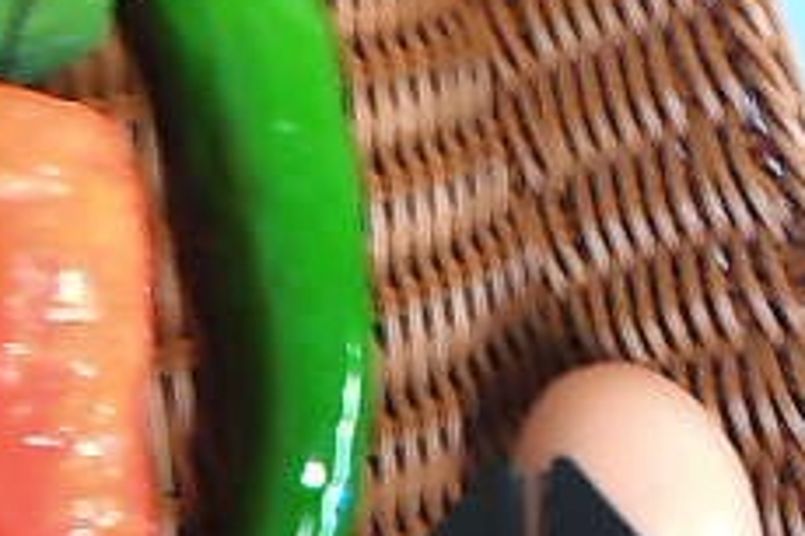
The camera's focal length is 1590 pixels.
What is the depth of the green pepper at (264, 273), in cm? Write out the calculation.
Actual size ≈ 3.2 cm
Opposite edges: (186, 280), (371, 265)
Apparent size = √((371 − 186)² + (280 − 265)²) = 186 px
Distance = focal length × actual size / apparent size = 1590 × 3.2 / 186 = 27.4 cm
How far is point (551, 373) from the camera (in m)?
0.315
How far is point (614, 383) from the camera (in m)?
0.290
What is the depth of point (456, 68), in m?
0.321
